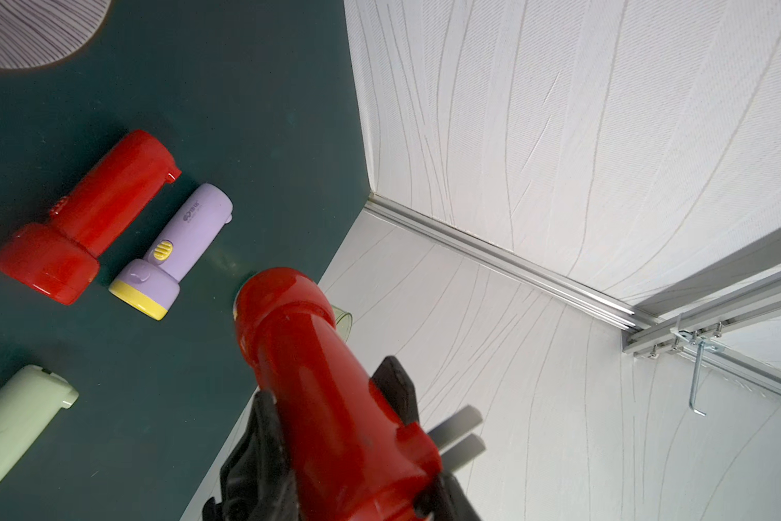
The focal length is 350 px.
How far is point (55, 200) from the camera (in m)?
0.23
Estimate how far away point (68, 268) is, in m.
0.22
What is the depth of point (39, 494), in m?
0.31
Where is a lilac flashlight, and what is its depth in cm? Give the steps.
Position in the image: (146, 284)
Edge pixels: (133, 306), (216, 187)
Size in pixels = √((216 - 133)² + (306 - 187)²) = 145 px
True size ≈ 11.8 cm
Distance from the camera = focal length · true size / size in pixels = 350 · 11.8 / 145 = 28.5 cm
